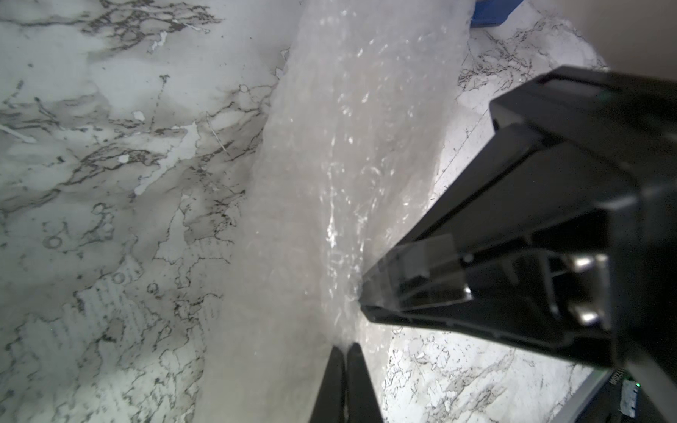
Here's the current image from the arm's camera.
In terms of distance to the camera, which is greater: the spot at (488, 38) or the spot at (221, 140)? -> That would be the spot at (488, 38).
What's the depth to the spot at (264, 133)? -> It's about 158 mm away.
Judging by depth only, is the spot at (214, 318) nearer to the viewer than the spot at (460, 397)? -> yes
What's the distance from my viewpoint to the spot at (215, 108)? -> 149 mm, roughly.
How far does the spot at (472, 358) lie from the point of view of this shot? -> Roughly 212 mm from the viewpoint.
